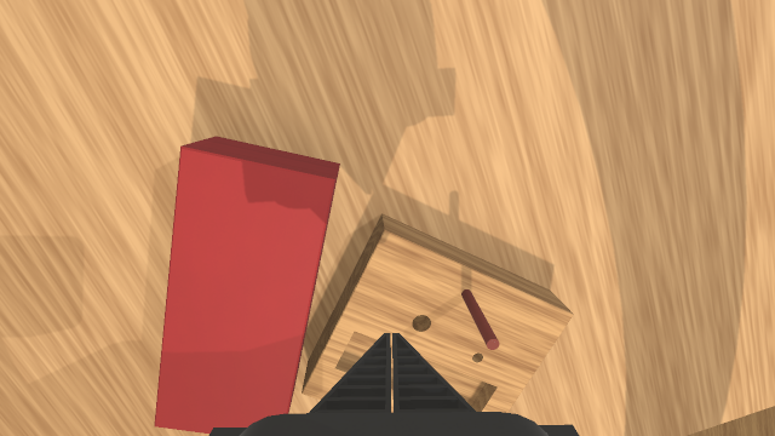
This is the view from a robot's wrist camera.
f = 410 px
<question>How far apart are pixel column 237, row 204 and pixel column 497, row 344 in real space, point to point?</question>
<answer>123mm.</answer>
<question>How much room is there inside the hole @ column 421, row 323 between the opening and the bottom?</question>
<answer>14mm.</answer>
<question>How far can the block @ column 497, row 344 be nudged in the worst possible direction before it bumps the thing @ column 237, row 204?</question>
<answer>5mm.</answer>
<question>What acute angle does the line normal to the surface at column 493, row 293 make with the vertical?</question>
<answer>0°.</answer>
